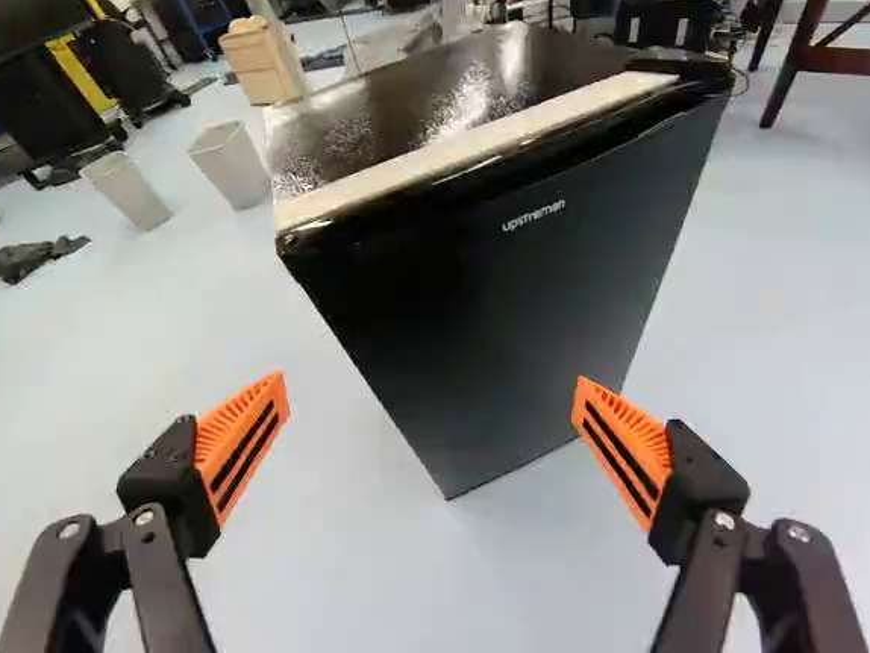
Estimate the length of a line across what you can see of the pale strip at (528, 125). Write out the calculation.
Physical size ≈ 42.3 cm
Edges: (275, 219), (667, 74)
Size in the image = sqrt((667 - 275)^2 + (219 - 74)^2) = 418 px
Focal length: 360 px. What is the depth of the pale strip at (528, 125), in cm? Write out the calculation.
Distance = focal length * physical size / size in the image = 360 * 42.3 / 418 = 36.4 cm
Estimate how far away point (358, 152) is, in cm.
39.1
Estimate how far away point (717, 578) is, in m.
0.088
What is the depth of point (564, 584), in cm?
69.4
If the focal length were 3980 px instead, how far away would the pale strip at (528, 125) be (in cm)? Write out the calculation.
Distance = focal length * physical size / size in the image = 3980 * 42.3 / 418 = 402.8 cm
